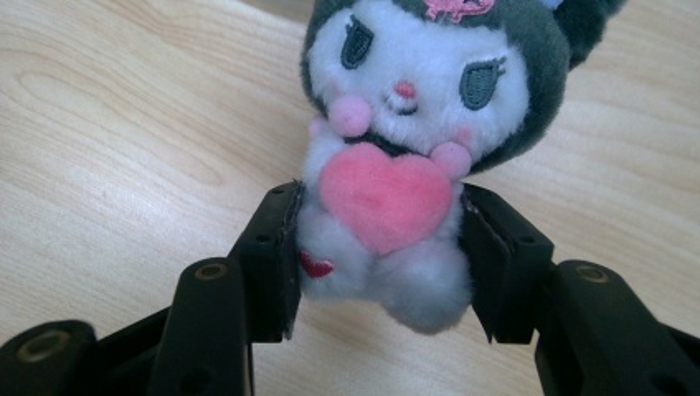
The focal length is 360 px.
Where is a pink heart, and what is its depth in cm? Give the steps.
Location: (385, 193)
Edge pixels: (345, 152), (430, 233)
Span in the image = √((430 - 345)² + (233 - 152)²) = 117 px
Real span ≈ 2.5 cm
Depth = focal length × real span / span in the image = 360 × 2.5 / 117 = 7.7 cm
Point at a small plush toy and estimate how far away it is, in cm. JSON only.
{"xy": [433, 75], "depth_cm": 7.2}
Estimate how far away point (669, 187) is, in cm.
17.9
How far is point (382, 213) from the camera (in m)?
0.072
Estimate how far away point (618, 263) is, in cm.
17.8
